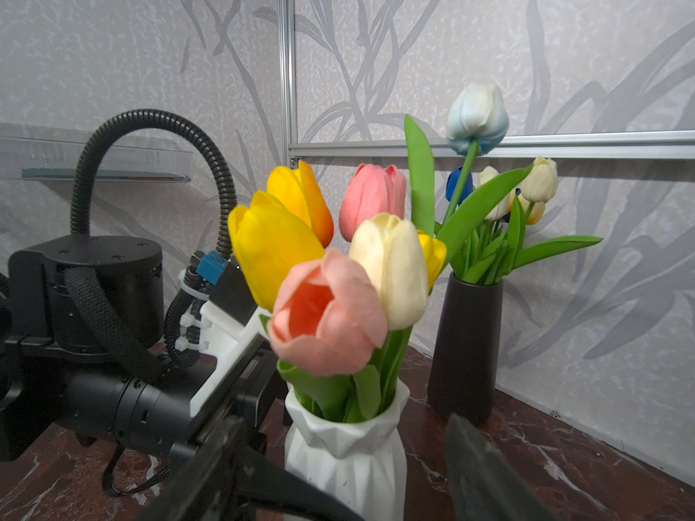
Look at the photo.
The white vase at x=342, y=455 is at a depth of 15.7 centimeters.
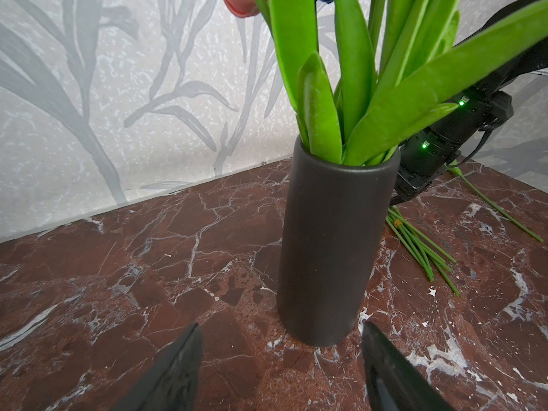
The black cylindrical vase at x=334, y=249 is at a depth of 17.2 centimeters.
